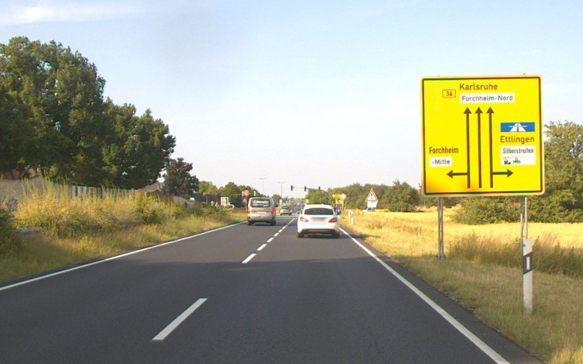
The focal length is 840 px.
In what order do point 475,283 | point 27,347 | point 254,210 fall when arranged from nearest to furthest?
1. point 27,347
2. point 475,283
3. point 254,210

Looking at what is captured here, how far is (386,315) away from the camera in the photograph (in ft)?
37.1

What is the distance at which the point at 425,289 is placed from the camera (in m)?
14.8

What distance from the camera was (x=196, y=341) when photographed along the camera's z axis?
927 centimetres

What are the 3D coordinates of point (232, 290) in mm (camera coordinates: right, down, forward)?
(-1029, 1793, 14613)

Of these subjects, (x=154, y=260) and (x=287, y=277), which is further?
(x=154, y=260)

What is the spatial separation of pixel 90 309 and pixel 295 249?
15.8 metres

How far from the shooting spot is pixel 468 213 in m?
65.6

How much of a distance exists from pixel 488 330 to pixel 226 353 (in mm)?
3352

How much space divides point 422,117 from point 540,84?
3.52 meters

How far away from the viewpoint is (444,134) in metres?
23.7

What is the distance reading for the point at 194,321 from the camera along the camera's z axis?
10.8m

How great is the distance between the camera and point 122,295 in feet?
45.4

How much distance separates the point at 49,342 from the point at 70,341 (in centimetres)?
22

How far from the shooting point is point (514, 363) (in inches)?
313

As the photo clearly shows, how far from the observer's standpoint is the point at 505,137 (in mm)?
23657

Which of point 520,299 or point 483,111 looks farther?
point 483,111

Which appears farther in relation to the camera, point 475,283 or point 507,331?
point 475,283

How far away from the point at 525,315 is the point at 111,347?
535 cm

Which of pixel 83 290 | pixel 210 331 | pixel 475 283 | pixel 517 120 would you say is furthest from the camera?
pixel 517 120

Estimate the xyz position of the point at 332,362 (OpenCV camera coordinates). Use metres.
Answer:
(0.40, 1.68, 8.18)

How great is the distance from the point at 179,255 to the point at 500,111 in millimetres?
9996

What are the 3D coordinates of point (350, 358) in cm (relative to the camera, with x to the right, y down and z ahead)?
(59, 167, 827)
